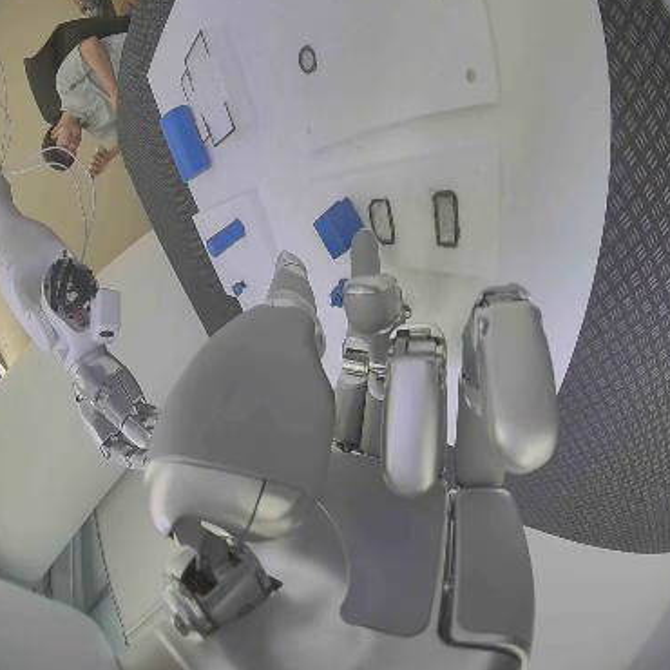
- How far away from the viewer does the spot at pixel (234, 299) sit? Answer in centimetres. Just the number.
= 37.4
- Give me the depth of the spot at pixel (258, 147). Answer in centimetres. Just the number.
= 15.7
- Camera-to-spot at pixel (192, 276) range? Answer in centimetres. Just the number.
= 45.5
